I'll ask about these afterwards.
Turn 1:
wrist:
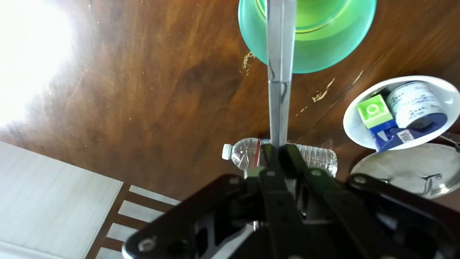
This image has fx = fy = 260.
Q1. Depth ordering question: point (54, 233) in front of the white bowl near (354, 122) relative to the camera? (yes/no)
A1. No.

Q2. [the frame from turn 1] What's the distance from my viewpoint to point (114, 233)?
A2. It's about 1095 mm away.

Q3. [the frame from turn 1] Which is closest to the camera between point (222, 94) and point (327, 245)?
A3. Point (327, 245) is nearer the lens.

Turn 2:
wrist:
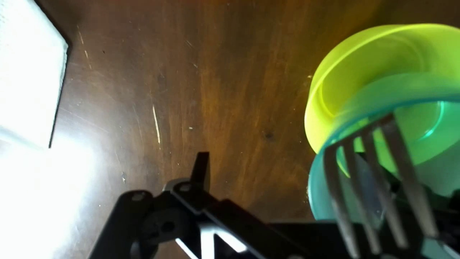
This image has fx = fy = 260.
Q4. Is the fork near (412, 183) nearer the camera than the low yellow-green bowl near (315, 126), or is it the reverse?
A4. Pretty sure it's the fork.

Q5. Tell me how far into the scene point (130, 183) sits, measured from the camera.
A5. 322 mm from the camera.

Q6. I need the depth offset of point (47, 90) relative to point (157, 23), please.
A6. Around 42 mm, I think.

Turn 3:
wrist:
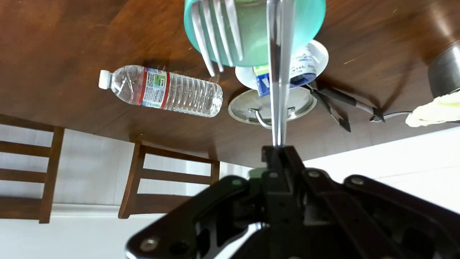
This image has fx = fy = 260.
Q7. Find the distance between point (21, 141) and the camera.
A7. The depth is 1023 mm.

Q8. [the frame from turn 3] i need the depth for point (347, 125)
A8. Maybe 669 mm.

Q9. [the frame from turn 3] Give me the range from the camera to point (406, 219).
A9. 101 mm from the camera.

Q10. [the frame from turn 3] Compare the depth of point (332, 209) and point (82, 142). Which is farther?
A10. It would be point (82, 142).

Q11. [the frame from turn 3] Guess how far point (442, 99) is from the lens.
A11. About 384 mm from the camera.

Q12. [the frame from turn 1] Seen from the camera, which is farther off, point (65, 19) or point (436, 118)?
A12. Point (65, 19) is further.

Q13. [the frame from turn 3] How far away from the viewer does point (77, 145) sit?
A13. I'd estimate 1172 mm.

